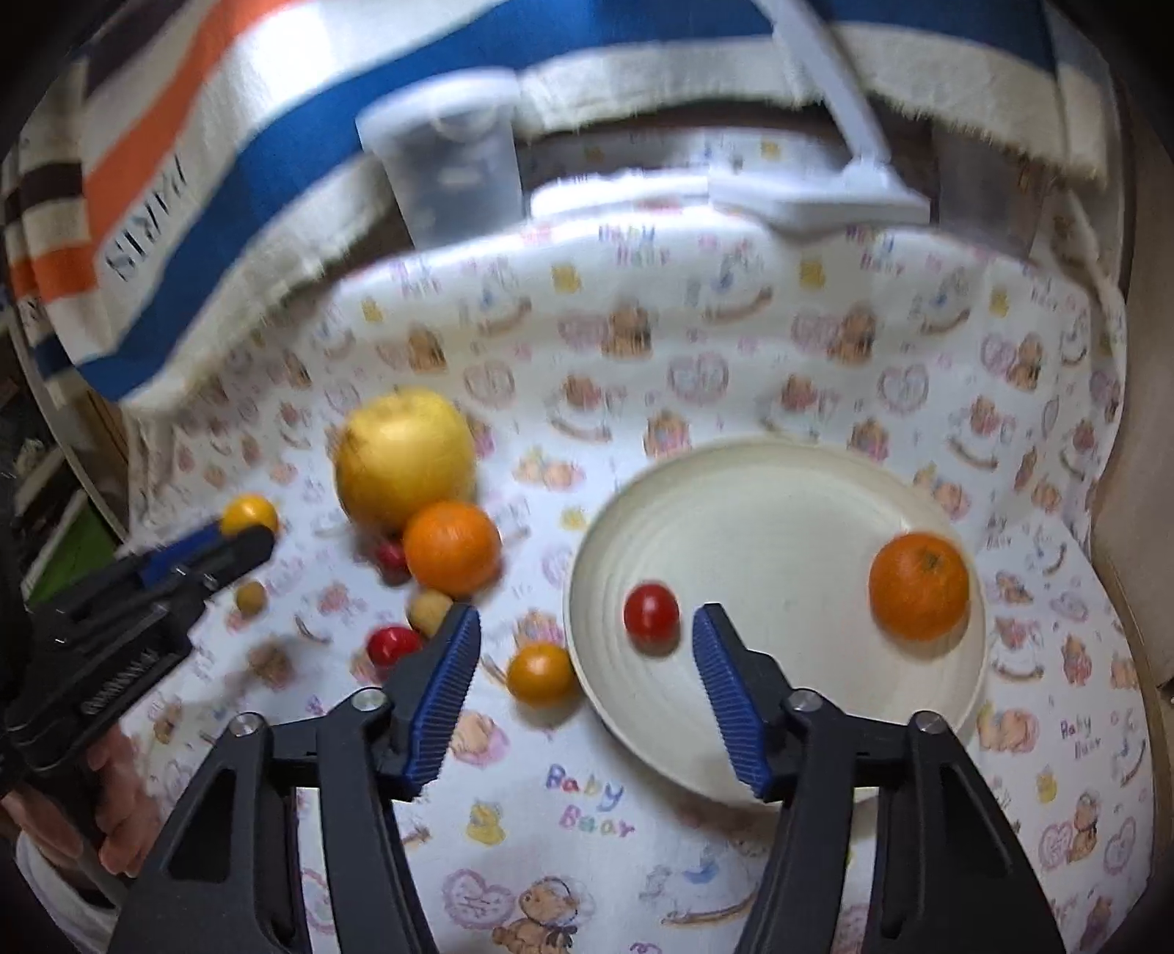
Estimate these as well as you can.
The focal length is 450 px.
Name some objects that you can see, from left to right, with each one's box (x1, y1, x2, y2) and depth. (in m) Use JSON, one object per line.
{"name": "large yellow fruit", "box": [335, 387, 475, 534], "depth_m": 0.221}
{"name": "clear plastic cup", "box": [356, 69, 525, 250], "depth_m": 0.188}
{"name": "red cherry tomato", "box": [366, 625, 423, 669], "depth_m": 0.182}
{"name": "red cherry tomato", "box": [374, 539, 409, 575], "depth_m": 0.230}
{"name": "orange fruit", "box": [402, 500, 502, 599], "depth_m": 0.205}
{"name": "small brown longan", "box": [406, 590, 453, 638], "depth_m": 0.198}
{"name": "orange fruit", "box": [506, 643, 575, 707], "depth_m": 0.164}
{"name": "white plastic stand", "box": [531, 0, 931, 233], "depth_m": 0.170}
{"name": "beige round plate", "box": [565, 437, 986, 804], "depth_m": 0.215}
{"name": "red cherry tomato", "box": [623, 582, 680, 642], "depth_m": 0.178}
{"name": "orange fruit", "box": [869, 532, 970, 641], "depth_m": 0.144}

